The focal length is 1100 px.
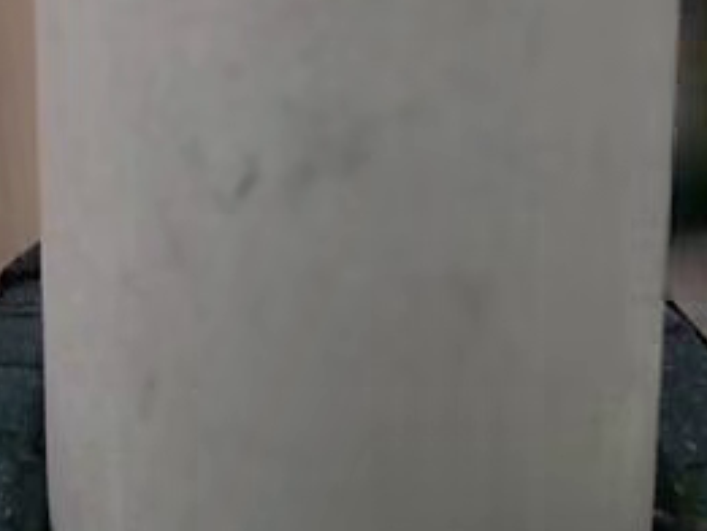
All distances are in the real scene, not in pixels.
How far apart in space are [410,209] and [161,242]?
0.013 m

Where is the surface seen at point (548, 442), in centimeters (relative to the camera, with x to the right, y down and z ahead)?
(1.0, 0.9, 5.9)

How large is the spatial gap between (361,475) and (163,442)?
0.010m

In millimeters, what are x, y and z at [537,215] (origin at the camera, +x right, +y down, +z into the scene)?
(9, -3, 57)

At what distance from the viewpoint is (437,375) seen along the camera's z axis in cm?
5.6

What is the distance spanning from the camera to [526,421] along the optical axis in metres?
0.058

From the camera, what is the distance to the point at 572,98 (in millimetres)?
57

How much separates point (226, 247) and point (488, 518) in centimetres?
1.9

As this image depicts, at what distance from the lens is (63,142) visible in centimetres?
5.9

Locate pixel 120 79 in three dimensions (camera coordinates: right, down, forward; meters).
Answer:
(-0.012, -0.010, 0.055)

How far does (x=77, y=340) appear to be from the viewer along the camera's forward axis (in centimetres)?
5.9

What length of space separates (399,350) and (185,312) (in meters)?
0.011

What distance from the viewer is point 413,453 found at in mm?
57

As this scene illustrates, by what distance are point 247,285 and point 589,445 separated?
2.0cm

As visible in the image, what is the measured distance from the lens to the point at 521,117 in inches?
2.19

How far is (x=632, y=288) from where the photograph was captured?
62mm

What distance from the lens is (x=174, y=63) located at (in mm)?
54
